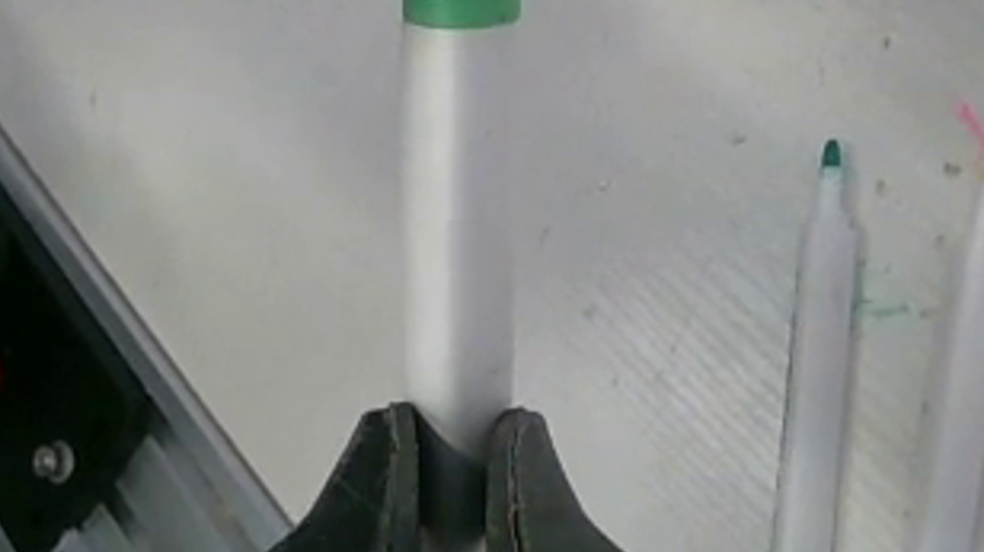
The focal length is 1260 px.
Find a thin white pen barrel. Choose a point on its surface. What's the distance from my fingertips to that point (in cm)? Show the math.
Where the fingertips would meet: pixel (454, 391), depth ≈ 14.9 cm
Thin white pen barrel: pixel (458, 68), depth ≈ 13.2 cm
Ahead = object depth - fingertip depth = 13.2 - 14.9 = -1.7 cm
Right of the fingertips ≈ 0.1 cm
Down from the fingertips ≈ -3.6 cm
Straight-line distance = √(ahead² + right² + down²) = √((-1.7)² + 0.1² + (-3.6)²) = 4.0 cm
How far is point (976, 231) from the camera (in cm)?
26.4
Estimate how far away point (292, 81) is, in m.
0.382
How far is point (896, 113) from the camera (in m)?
0.281
